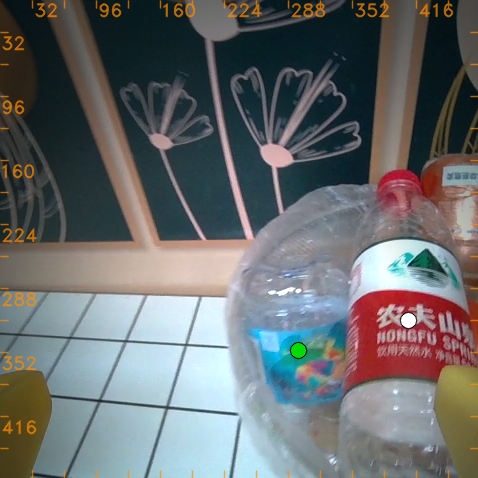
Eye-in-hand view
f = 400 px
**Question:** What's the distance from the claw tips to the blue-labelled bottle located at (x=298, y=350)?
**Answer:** 14.8 centimetres in a straight line.

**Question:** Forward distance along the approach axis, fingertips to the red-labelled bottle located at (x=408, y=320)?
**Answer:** 8.2 centimetres forward.

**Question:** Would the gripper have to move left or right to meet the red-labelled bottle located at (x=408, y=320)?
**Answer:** From what I can see, right.

